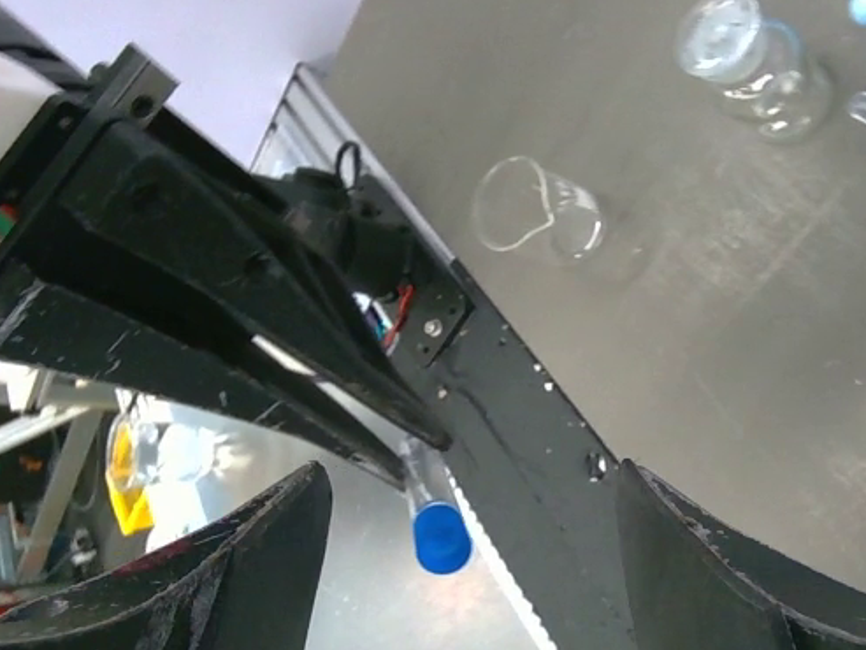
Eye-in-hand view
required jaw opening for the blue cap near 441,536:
0.013 meters.
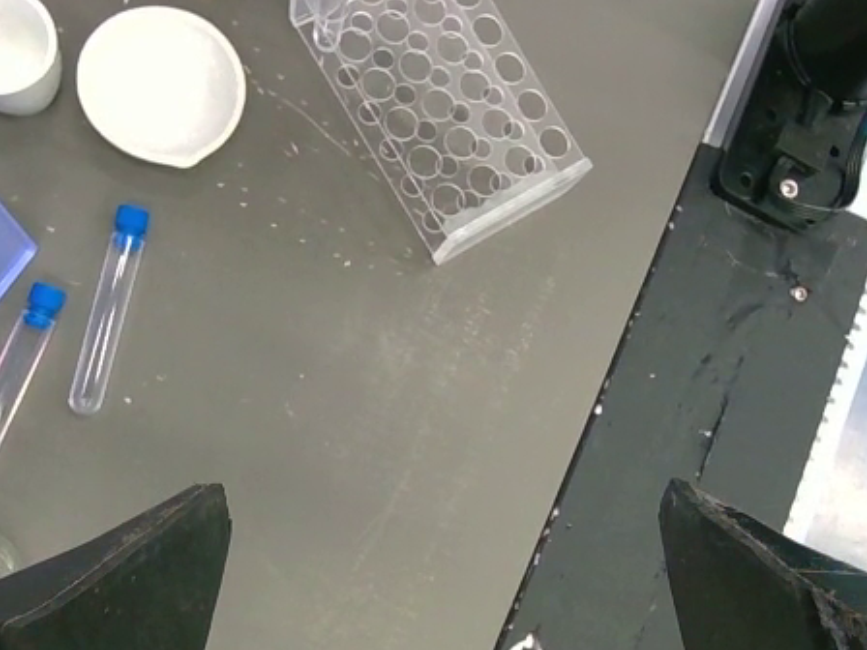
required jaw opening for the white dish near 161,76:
0.066 meters.
